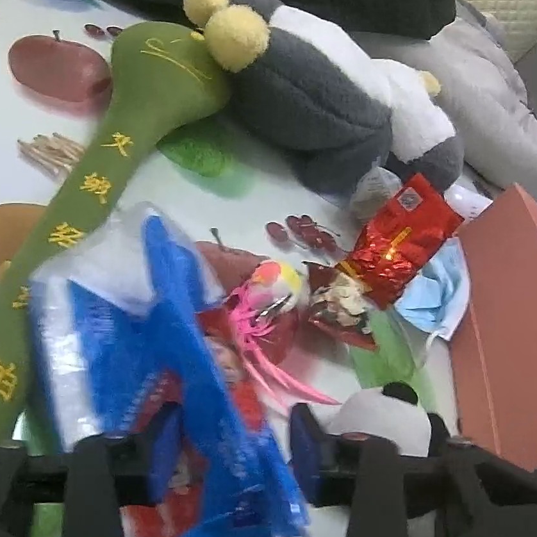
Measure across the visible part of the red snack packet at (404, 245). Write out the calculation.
Real size: about 5.5 cm
Edge pixels: (372, 217), (426, 263)
Size in the image = sqrt((426 - 372)^2 + (263 - 217)^2) = 71 px
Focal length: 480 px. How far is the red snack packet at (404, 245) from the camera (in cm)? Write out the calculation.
Depth = focal length * real size / size in the image = 480 * 5.5 / 71 = 37.2 cm
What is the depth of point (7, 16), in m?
0.313
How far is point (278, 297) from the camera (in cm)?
27.4
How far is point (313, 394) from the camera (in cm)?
27.0
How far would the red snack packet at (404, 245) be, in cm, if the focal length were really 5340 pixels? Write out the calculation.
Depth = focal length * real size / size in the image = 5340 * 5.5 / 71 = 413.7 cm
